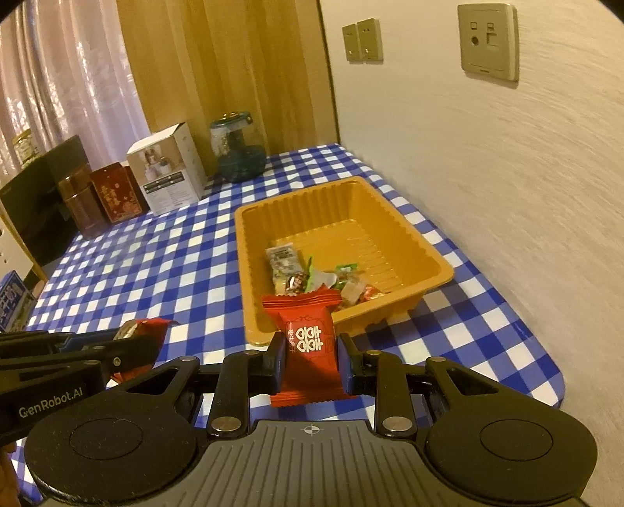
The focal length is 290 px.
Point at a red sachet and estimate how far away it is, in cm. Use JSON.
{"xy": [311, 379], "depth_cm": 13.1}
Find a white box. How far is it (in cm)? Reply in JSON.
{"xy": [165, 164], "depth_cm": 58.6}
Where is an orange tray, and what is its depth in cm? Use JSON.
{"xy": [339, 222], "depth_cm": 48.9}
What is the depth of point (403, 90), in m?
0.40
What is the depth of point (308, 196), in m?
0.46
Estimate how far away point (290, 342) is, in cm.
13.6
